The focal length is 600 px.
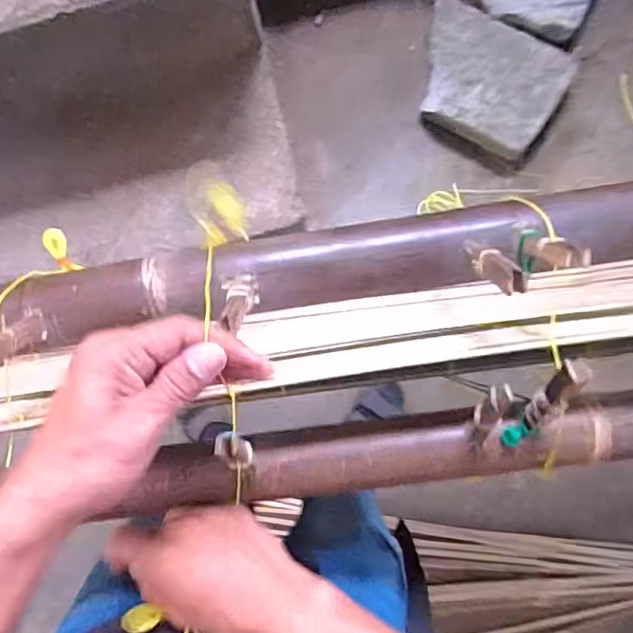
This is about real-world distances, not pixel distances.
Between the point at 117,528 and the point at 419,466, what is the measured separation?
8.11 inches

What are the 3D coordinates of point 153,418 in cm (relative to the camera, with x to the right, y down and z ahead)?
(-7.8, 4.9, 27.9)

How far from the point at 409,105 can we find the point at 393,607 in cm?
100.3

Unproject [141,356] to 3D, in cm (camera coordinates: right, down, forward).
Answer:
(-8.4, 1.9, 28.1)

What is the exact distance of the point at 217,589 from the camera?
1.119 ft

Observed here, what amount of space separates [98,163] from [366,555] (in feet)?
2.622

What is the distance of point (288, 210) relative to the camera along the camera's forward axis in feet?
3.380

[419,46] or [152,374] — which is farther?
[419,46]

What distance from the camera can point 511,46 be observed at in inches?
45.86

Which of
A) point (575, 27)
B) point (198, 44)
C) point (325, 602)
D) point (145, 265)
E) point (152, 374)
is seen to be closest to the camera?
point (152, 374)

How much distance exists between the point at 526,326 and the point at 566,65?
0.950 metres

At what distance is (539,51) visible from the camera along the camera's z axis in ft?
3.843

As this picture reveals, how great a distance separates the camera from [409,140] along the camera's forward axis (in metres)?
1.238

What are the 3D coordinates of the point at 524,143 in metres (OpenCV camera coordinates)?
(0.390, -0.323, 1.177)

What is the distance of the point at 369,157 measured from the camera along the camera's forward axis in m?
1.244

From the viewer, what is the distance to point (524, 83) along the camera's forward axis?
1153 mm

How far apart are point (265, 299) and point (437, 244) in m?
0.119

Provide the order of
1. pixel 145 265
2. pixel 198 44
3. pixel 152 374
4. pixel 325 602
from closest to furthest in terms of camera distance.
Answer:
pixel 152 374
pixel 325 602
pixel 145 265
pixel 198 44

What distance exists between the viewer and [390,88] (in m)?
1.234

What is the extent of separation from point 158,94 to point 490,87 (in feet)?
1.979

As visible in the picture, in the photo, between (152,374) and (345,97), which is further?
(345,97)

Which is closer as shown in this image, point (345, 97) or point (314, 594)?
point (314, 594)

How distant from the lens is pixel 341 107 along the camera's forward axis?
4.044 feet
